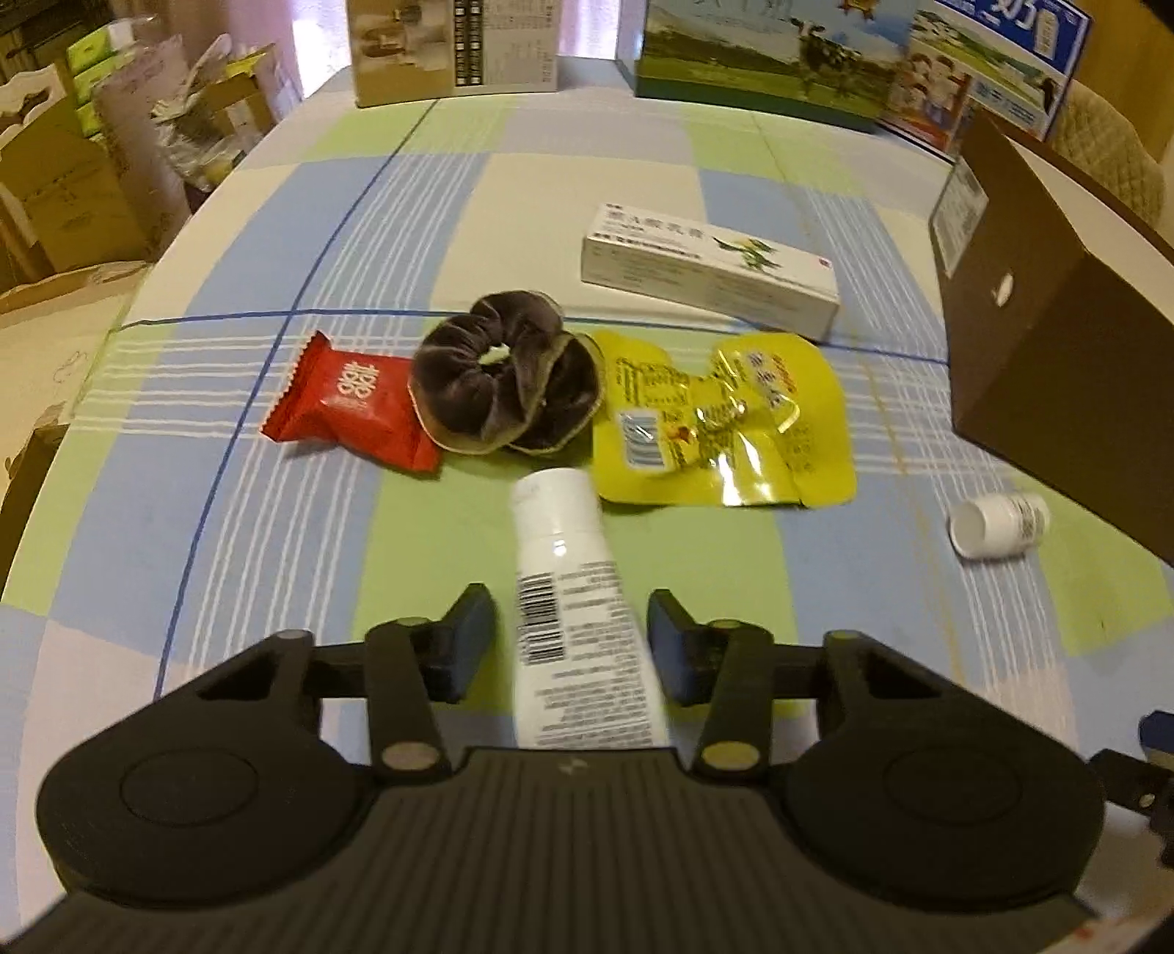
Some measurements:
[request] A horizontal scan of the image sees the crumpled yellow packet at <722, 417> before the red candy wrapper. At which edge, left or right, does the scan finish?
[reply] left
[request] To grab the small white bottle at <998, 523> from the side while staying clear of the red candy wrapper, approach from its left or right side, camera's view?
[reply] right
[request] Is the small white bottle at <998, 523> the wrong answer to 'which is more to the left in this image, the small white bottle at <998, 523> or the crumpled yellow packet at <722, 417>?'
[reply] yes
